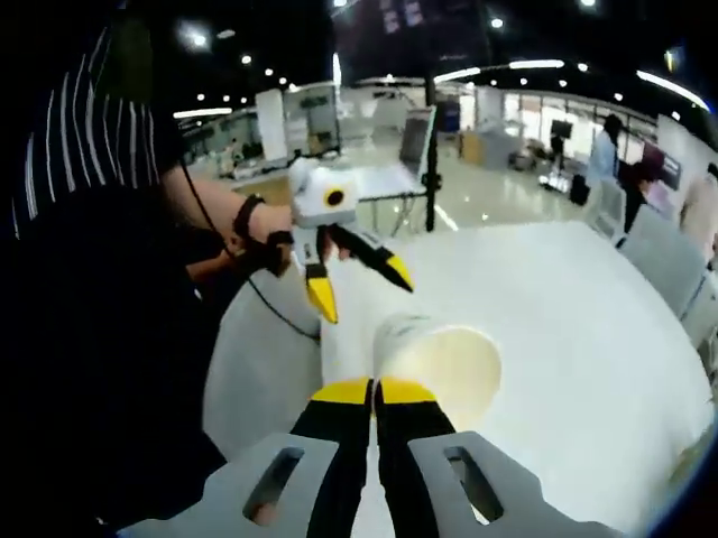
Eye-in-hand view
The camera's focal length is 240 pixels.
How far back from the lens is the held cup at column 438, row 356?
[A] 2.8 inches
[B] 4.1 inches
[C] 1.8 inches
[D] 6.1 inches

B

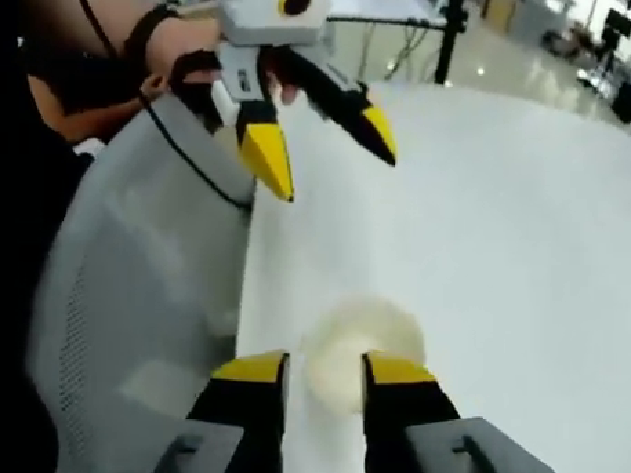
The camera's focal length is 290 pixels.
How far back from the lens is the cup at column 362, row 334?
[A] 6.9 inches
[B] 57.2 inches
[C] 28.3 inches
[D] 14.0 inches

A

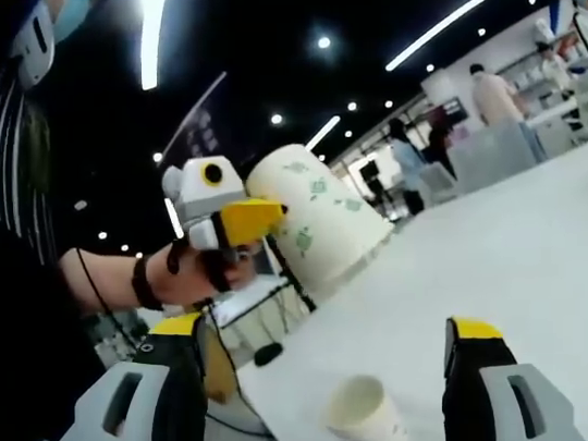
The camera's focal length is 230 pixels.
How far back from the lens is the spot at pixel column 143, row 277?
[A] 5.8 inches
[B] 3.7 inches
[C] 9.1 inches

C

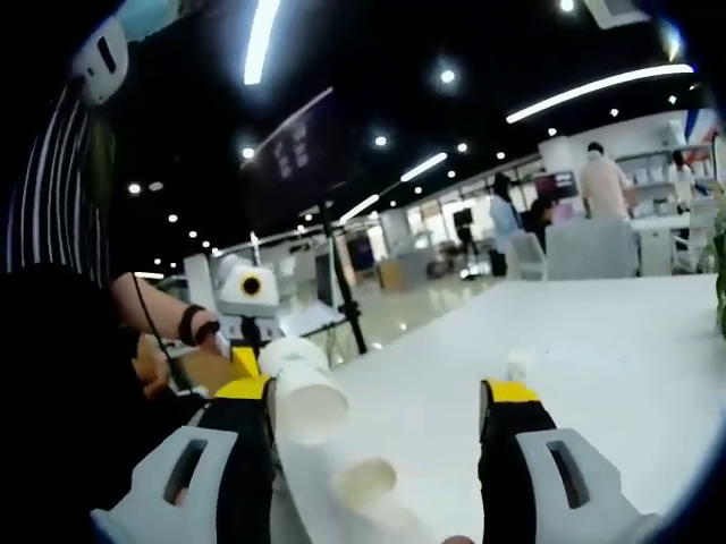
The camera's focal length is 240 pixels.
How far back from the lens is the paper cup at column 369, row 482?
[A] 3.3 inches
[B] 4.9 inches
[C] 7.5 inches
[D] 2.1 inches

C

